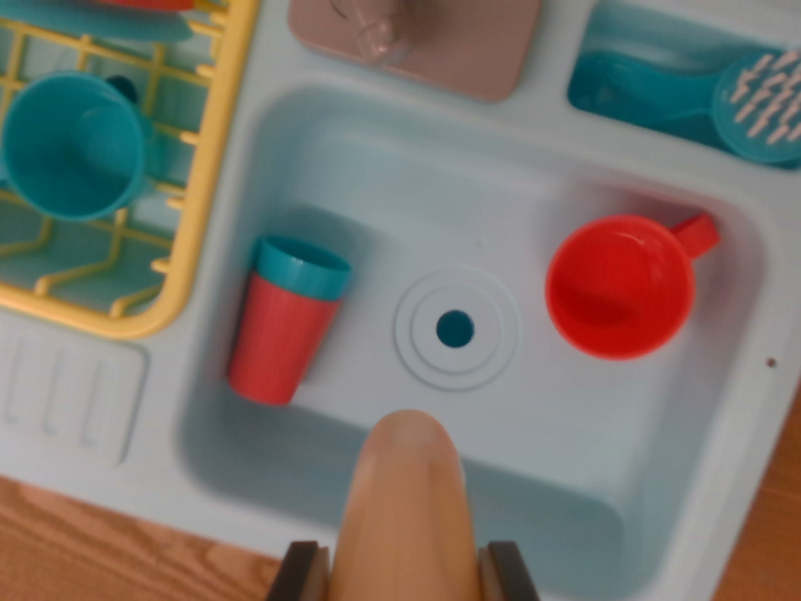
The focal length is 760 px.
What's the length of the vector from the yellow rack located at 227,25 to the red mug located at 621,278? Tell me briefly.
My estimate is 19.6 cm.
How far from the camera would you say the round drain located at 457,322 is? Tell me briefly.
36.0 cm.
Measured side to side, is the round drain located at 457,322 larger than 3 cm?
yes
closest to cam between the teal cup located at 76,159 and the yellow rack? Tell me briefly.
The closer one is the yellow rack.
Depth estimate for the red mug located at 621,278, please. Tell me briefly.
It's about 34.5 cm away.
